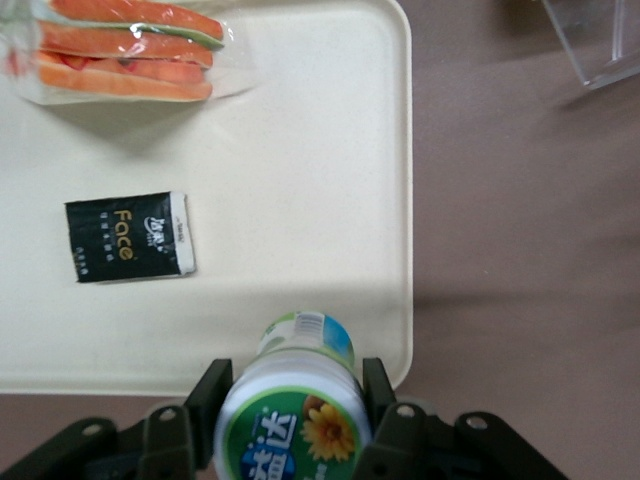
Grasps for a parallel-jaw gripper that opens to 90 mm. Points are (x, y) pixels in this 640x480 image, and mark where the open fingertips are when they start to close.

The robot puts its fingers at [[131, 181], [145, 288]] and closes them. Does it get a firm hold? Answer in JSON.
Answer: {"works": true}

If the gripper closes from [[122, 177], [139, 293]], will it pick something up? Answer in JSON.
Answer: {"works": true}

